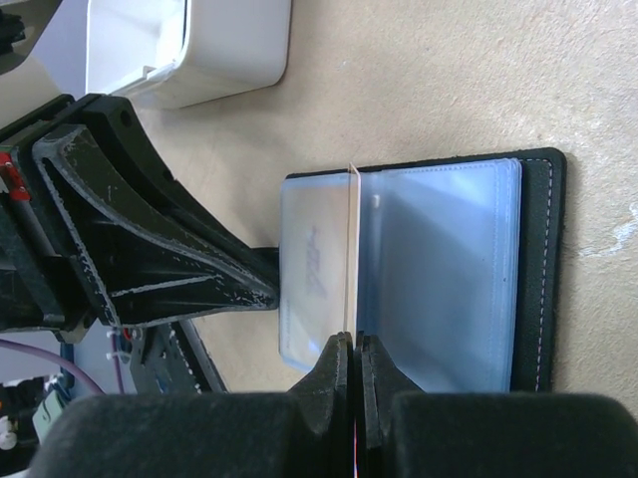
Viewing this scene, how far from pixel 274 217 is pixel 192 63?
0.09 meters

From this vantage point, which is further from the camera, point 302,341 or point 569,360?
point 302,341

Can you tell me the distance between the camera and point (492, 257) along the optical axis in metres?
0.13

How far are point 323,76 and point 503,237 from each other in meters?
0.14

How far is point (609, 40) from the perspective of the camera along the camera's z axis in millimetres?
113

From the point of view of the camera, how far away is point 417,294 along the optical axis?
0.525ft

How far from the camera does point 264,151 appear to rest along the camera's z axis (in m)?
0.28

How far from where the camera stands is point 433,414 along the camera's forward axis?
1.26 inches

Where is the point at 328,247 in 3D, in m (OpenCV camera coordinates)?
(0.005, 0.004, 0.195)

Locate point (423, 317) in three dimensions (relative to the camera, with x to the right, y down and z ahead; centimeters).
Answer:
(3.9, 2.9, 15.7)

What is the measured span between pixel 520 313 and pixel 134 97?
333 millimetres

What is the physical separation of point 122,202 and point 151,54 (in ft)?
1.03

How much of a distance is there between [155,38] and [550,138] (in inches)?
16.60

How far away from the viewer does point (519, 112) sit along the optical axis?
135 millimetres

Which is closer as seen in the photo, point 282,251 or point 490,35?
point 490,35

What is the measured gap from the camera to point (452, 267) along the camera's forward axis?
146mm

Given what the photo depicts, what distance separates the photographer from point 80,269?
0.664 feet

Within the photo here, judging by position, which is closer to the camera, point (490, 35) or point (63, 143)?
point (490, 35)

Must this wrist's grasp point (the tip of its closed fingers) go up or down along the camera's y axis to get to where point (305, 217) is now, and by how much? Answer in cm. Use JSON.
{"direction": "up", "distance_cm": 3.8}

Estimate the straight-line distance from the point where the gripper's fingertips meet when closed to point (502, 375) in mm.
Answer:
50

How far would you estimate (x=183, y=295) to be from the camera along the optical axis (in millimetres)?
228

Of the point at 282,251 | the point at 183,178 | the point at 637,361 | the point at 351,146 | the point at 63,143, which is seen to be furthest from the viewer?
the point at 183,178

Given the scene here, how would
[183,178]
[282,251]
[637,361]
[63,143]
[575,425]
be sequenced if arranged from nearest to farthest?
[575,425] → [637,361] → [63,143] → [282,251] → [183,178]

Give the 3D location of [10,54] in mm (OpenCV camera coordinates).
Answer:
(-115, -70, 175)

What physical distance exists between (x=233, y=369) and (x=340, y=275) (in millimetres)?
163

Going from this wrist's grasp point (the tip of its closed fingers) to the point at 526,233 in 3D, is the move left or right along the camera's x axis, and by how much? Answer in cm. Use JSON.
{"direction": "right", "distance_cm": 5.0}

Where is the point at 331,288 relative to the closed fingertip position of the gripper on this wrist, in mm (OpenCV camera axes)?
(-7, -6, 46)
